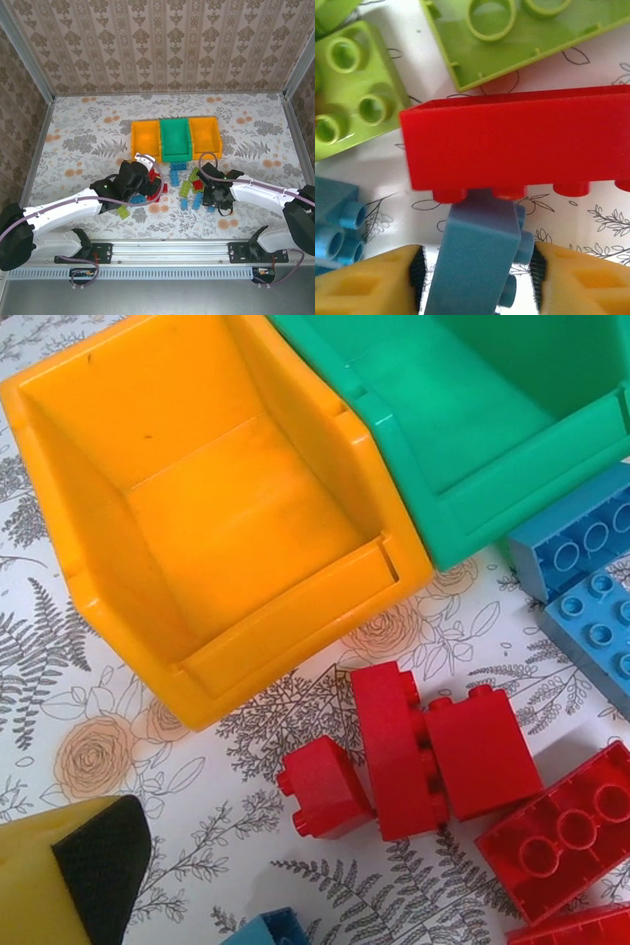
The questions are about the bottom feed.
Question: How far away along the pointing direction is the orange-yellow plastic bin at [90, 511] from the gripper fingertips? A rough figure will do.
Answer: 15 cm

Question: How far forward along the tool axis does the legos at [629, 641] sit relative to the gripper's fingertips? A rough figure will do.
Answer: 11 cm

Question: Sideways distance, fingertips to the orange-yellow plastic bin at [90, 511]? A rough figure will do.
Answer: Left by 13 cm

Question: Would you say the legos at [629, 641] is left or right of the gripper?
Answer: Right

